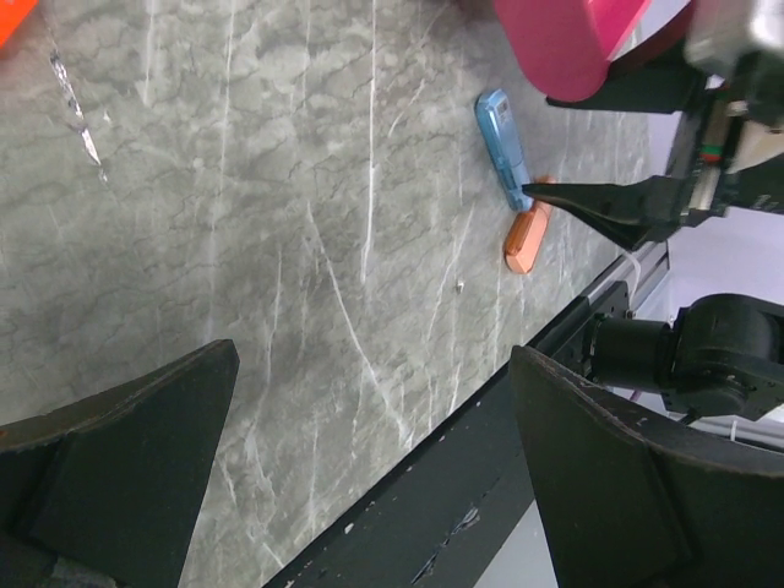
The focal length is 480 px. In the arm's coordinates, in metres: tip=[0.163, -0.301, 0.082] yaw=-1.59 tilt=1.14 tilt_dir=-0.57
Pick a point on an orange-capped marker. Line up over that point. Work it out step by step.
Orange-capped marker: pixel (527, 233)
Spot straight below the gripper: (250, 340)
Error right in the image: about 0.206 m
Error up in the image: about 0.065 m
Image right, in the arm's axes = (cos(yaw), sin(yaw)) = (cos(-1.59), sin(-1.59)) = (-0.019, -1.000)
Image up, in the arm's axes = (-sin(yaw), cos(yaw)) = (1.000, -0.019)
Move = error right * image right + error up * image up = 0.206 * (-0.019, -1.000) + 0.065 * (1.000, -0.019) = (0.061, -0.207) m
Goal = tip + move = (0.163, -0.301) + (0.061, -0.207) = (0.224, -0.508) m
Distance to move = sqrt(0.061^2 + (-0.207)^2) = 0.216 m
Already lined up (within 0.02 m)? 0.216 >= 0.02, so no
